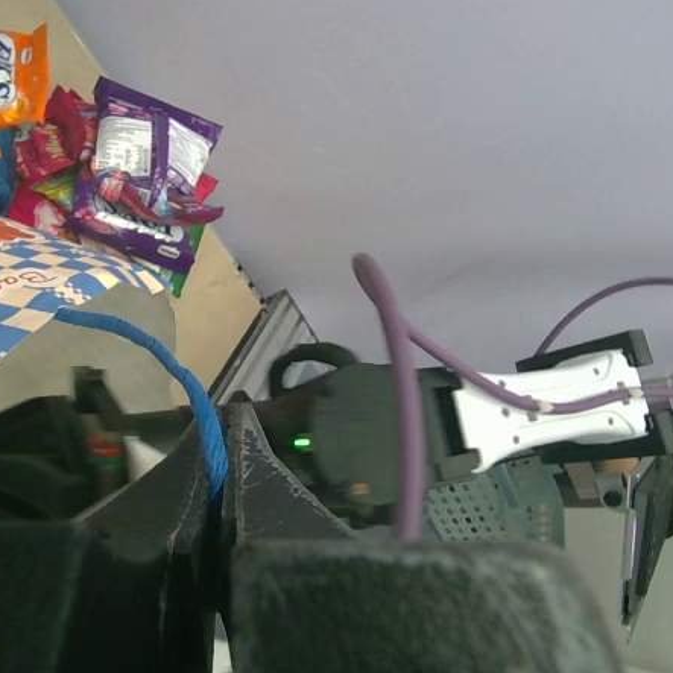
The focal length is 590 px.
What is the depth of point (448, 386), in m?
0.317
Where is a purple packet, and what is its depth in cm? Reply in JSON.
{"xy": [97, 219], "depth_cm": 52.3}
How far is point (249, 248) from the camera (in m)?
0.847
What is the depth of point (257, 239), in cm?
83.4
